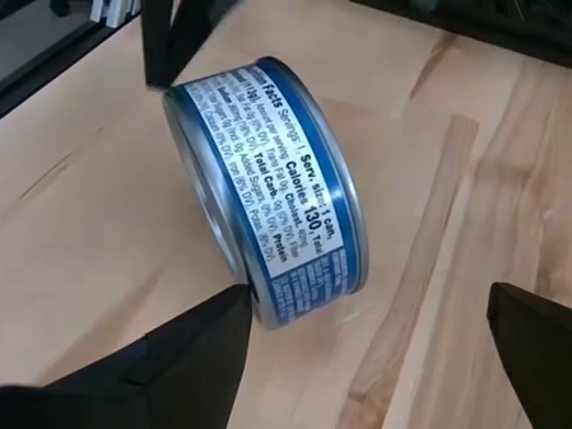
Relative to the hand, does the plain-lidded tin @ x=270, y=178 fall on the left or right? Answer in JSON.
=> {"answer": "left"}
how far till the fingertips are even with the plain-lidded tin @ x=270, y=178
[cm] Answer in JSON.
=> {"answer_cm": 1.3}
